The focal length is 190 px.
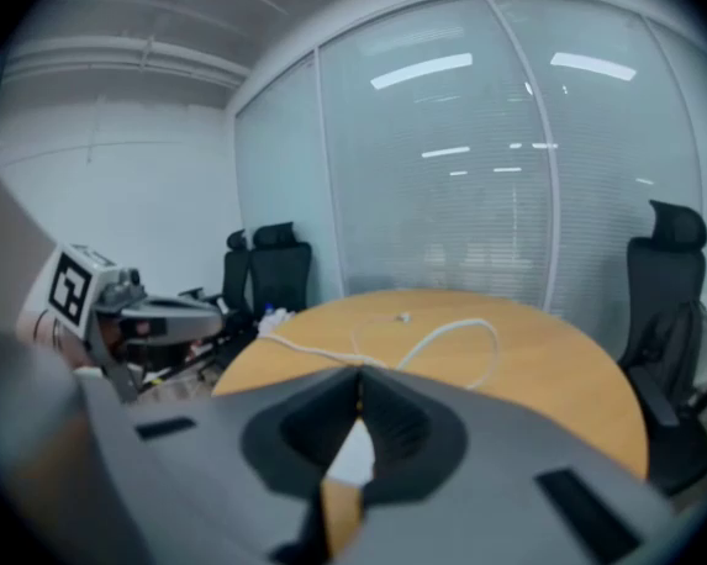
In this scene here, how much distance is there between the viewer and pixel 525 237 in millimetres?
576

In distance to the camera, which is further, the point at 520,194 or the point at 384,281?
the point at 384,281

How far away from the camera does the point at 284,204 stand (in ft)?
4.014

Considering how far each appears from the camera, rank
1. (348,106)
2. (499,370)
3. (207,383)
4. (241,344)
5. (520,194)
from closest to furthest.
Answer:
(499,370) < (520,194) < (348,106) < (241,344) < (207,383)

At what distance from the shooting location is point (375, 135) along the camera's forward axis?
76.5 centimetres

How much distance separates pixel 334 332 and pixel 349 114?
1.078 m

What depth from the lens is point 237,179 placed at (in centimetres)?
144.7

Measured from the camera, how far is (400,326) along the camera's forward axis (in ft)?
1.798

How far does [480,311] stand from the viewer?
1.850 ft

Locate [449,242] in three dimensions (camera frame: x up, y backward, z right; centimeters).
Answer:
(17.7, -75.6, 42.6)

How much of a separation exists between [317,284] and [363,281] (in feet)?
1.226

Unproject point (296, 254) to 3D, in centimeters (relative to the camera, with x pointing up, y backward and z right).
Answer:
(17.7, -115.6, -36.3)

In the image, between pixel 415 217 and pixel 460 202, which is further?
pixel 415 217

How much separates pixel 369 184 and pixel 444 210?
0.393m

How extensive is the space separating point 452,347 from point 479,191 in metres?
0.633

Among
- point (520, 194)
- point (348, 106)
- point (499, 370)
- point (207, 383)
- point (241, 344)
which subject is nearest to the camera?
point (499, 370)

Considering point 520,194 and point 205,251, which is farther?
point 205,251

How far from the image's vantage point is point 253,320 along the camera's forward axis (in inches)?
57.78

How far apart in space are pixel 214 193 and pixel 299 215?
1.061 meters

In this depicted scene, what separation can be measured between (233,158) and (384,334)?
2.027 metres

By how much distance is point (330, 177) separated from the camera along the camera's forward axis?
0.966 m

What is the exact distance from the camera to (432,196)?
0.736m

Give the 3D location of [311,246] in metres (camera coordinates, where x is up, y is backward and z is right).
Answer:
(0.241, -1.205, -0.279)
